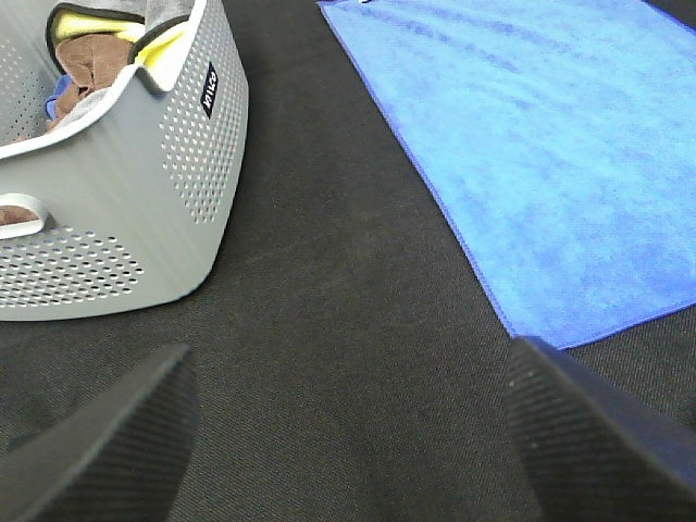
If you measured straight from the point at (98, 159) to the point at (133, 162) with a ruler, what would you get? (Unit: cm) 2.5
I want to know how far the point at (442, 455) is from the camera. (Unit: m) 0.342
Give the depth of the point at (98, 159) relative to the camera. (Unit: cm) 32.8
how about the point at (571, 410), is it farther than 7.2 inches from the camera no
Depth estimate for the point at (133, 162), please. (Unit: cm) 35.0
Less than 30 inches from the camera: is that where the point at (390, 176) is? yes
